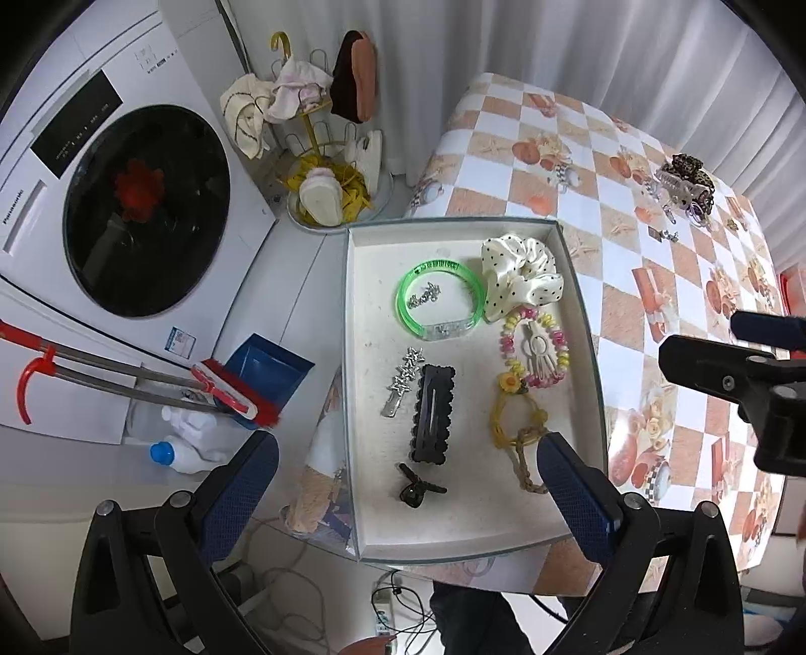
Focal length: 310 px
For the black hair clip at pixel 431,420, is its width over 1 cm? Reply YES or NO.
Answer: YES
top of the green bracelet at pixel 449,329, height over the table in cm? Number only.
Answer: 2.0
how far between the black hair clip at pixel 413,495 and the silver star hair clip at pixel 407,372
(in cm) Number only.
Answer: 10.2
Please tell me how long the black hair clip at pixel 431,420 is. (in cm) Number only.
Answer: 7.9
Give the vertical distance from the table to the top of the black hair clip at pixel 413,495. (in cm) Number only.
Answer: 2.0
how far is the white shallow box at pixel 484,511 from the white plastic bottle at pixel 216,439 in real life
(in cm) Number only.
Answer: 70.4
